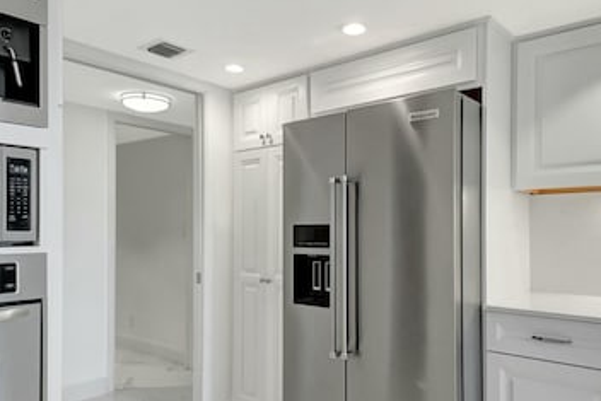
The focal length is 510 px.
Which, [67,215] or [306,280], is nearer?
[306,280]

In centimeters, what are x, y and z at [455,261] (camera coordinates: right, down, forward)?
(66, 26, 214)

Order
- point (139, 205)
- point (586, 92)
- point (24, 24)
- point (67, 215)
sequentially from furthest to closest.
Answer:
point (139, 205), point (67, 215), point (586, 92), point (24, 24)

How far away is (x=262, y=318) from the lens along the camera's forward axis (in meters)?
3.27

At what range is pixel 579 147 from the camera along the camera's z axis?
7.59 ft

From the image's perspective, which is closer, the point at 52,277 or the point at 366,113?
the point at 52,277

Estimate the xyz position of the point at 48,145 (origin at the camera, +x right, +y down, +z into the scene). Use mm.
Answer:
(-929, -197, 1931)

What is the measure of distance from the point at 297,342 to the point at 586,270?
5.01 ft

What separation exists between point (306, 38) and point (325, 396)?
71.2 inches

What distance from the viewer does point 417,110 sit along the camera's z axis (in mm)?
2258

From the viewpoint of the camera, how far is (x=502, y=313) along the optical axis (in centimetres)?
221

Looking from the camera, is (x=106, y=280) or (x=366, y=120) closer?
(x=366, y=120)

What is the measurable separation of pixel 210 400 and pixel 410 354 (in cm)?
166

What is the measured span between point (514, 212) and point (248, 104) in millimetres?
1817

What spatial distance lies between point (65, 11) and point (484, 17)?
1.88 meters

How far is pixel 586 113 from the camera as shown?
2307 millimetres

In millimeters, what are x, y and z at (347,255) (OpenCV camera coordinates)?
(228, 266, 2432)

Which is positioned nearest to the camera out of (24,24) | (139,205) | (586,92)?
(24,24)

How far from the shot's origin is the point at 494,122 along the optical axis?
7.79 feet

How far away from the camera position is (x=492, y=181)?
236 centimetres

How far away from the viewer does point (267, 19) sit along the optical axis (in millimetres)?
2417

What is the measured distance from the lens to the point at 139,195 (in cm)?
566

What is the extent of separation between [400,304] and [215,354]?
5.21 feet
